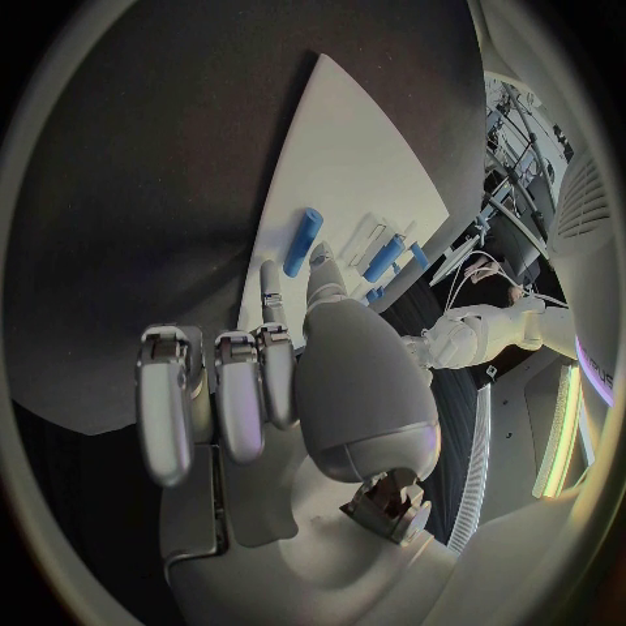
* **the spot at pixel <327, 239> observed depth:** 162 mm.
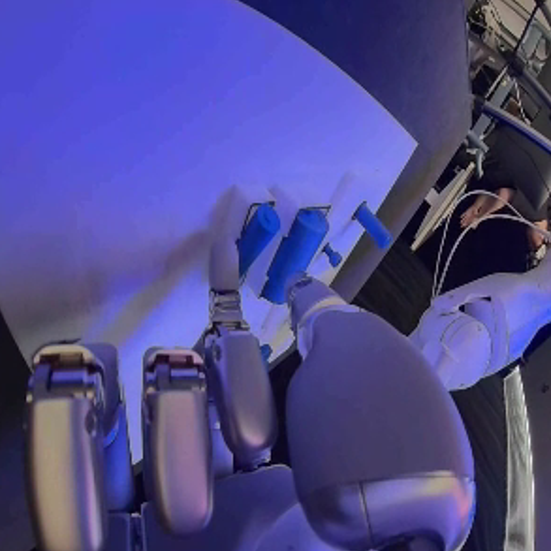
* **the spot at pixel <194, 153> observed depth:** 99 mm.
